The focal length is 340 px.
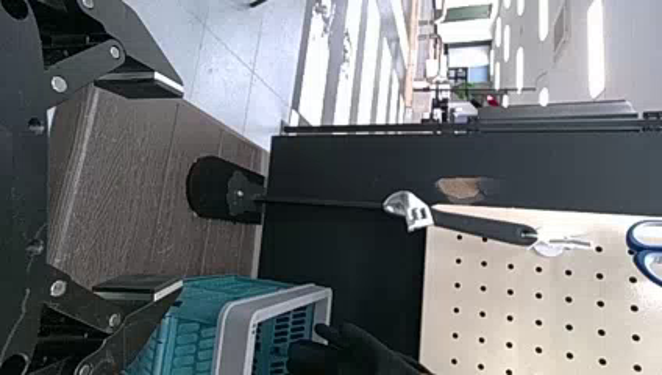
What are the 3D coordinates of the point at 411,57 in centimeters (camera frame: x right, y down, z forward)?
(114.5, -185.3, 482.2)

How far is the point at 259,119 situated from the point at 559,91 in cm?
336.2

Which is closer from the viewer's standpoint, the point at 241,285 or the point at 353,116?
the point at 241,285

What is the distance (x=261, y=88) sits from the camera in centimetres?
162.2

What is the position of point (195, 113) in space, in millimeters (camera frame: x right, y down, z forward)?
(-165, -89, 411)

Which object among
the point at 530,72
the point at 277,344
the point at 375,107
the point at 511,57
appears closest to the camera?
the point at 277,344

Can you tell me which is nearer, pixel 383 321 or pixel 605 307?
pixel 605 307

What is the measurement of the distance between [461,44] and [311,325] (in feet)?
18.55

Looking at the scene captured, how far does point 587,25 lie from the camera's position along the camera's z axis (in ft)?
10.16

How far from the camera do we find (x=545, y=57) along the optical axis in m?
3.79

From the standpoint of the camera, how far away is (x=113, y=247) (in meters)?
0.31

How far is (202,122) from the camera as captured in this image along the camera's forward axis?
423 mm

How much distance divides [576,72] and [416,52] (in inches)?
91.19

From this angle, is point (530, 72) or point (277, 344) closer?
point (277, 344)

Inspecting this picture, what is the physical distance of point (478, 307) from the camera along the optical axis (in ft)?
1.32

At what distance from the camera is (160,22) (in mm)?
1060

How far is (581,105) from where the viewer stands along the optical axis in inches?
68.67

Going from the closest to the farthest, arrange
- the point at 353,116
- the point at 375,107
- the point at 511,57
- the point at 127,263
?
the point at 127,263 < the point at 353,116 < the point at 375,107 < the point at 511,57

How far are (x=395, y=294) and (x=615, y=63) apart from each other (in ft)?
11.10

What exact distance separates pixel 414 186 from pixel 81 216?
14.88 inches

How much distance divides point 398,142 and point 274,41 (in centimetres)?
143.6

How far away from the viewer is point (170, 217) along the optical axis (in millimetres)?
378

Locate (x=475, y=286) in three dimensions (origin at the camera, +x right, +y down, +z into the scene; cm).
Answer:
(17.5, 12.2, 40.9)
